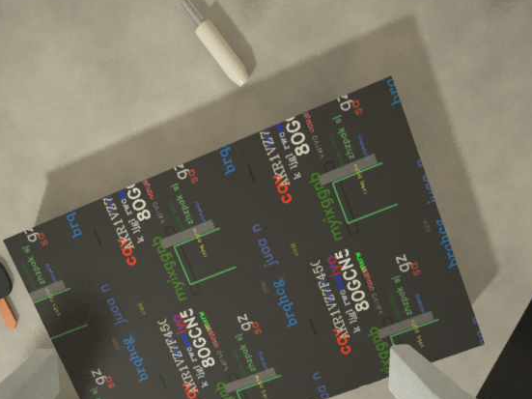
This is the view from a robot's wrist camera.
Q1. Say how the jaws should travel, in their own frame, to arrive at the plug at pixel (217, 46). Use millimeters. A rough figure will do. Reply in plain English.
A1. 2 millimetres to the left, 131 millimetres up and 99 millimetres forward, relative to the hand.

Q2. Would lining up on the book mean heading right?
A2. yes

Q3. Which direction along each gripper axis, and how far, to get the fingertips on the point at (431, 165)? Use millimeters. A rough figure will do. Reply in plain English.
A3. Approximately 121 millimetres to the right, 67 millimetres up and 106 millimetres forward.

Q4. How far forward must the end effector still travel before its fingertips draw level with the point at (378, 3)? Use millimeters. A rough figure will do. Reply in plain English.
A4. About 107 millimetres along the axis.

